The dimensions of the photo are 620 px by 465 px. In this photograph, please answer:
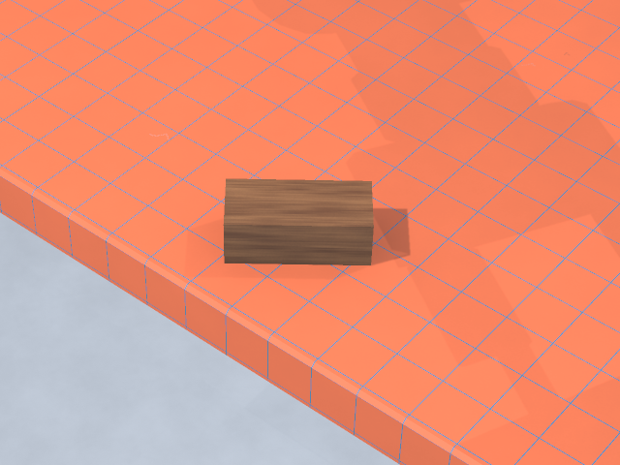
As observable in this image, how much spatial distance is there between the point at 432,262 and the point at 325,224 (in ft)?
0.178

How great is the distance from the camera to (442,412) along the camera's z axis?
67.4 cm

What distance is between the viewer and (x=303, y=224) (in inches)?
28.26

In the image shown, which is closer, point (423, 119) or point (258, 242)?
point (258, 242)

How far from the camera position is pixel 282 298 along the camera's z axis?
2.355 ft

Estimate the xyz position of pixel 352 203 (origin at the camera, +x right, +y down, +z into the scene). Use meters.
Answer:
(0.019, -0.013, 0.728)

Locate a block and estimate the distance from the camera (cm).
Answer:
[298,222], 71.9 cm

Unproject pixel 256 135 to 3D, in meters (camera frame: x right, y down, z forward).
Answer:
(-0.026, -0.047, 0.797)

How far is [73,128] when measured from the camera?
0.798m

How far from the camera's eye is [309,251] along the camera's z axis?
728 mm

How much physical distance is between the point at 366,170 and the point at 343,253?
6.5 cm

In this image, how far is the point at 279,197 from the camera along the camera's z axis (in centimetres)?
73.0

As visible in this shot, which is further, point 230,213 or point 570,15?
point 570,15

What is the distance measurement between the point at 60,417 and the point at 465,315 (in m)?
0.980

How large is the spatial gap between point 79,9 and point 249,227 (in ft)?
0.695

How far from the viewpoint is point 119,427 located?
1.622 metres

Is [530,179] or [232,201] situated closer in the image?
[232,201]

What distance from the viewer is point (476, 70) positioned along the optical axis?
838 millimetres
